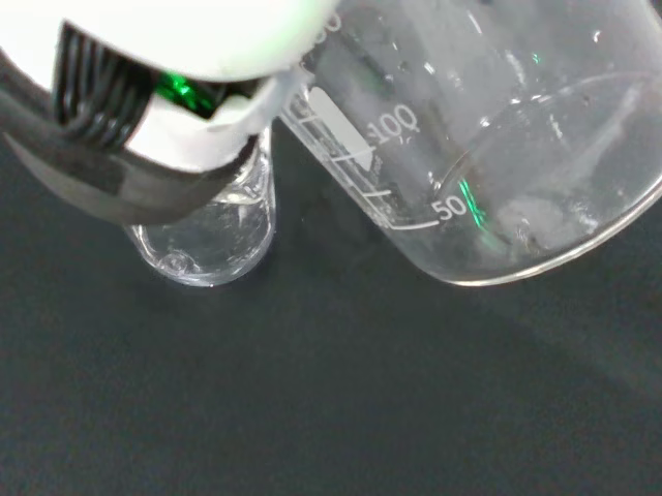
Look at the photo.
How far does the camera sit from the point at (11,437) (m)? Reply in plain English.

Along the camera's viewing axis, the point at (11,437) is 0.26 metres out.

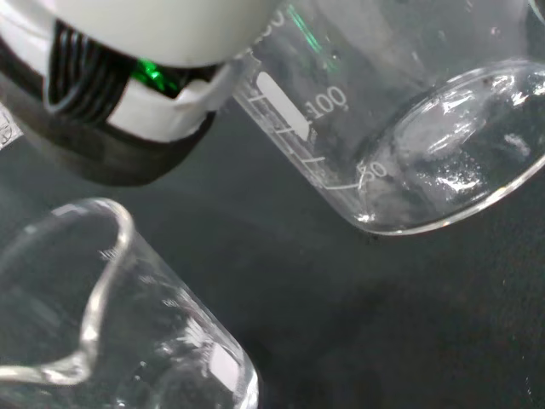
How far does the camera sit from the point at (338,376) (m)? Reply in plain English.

Along the camera's viewing axis, the point at (338,376) is 0.21 metres out.

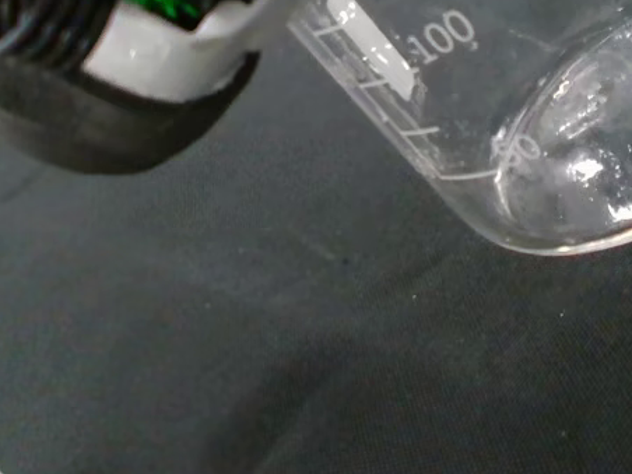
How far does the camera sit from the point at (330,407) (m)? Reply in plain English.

Along the camera's viewing axis, the point at (330,407) is 0.17 metres out.

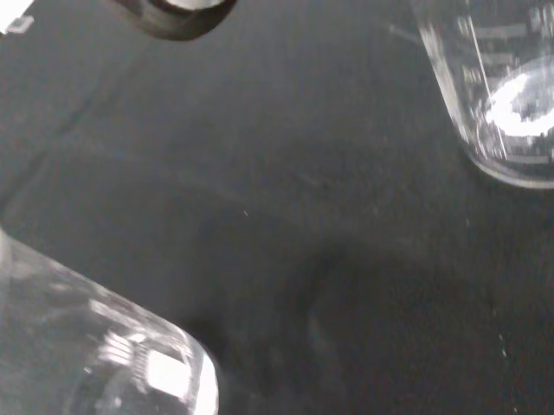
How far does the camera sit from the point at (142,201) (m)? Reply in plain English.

Along the camera's viewing axis, the point at (142,201) is 0.29 metres out.

